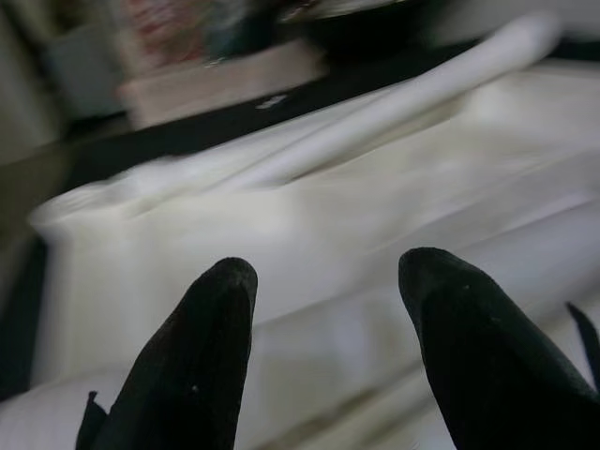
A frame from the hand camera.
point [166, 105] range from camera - 99.9 centimeters
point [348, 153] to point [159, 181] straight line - 16.2 centimeters
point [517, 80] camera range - 38.3 centimeters
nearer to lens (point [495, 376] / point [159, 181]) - point [495, 376]
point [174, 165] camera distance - 32.9 centimeters
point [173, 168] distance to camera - 32.7 centimeters
